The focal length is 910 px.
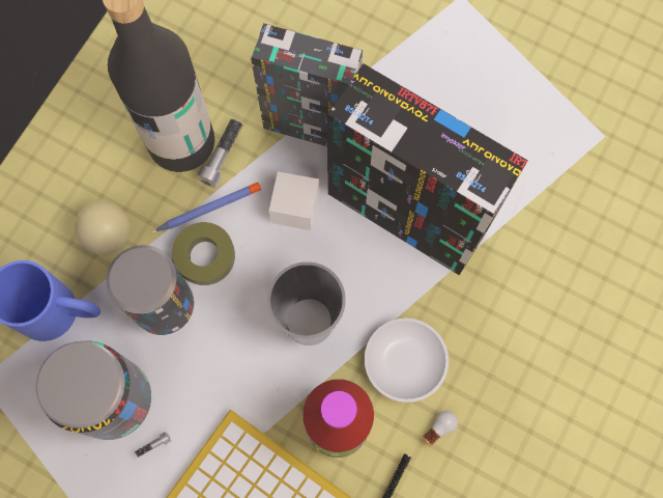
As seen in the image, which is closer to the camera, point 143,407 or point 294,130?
point 143,407

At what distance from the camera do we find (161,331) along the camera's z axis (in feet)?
3.058

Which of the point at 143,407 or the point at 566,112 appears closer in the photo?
the point at 143,407

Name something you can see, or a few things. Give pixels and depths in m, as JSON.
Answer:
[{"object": "box", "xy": [415, 168], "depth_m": 0.779}, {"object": "bowl", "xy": [406, 360], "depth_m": 0.945}, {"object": "ball", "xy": [102, 227], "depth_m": 0.931}, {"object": "block", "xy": [294, 200], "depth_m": 0.949}]

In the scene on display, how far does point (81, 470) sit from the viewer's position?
3.017ft

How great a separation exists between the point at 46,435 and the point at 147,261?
0.747 feet

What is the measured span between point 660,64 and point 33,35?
142.7 centimetres

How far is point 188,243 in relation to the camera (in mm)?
964

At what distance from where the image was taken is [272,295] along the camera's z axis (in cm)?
86.8

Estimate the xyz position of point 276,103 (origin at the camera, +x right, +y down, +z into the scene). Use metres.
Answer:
(-0.057, -0.150, 0.939)

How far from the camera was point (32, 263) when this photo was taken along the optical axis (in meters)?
0.891

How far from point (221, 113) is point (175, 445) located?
0.367 m

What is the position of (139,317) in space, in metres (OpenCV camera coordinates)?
(-0.183, 0.065, 0.864)

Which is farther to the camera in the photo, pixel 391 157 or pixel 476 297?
pixel 476 297

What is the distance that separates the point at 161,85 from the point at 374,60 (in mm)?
310

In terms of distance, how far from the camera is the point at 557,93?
1031 mm

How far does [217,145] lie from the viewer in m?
0.998

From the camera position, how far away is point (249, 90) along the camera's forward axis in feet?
3.385
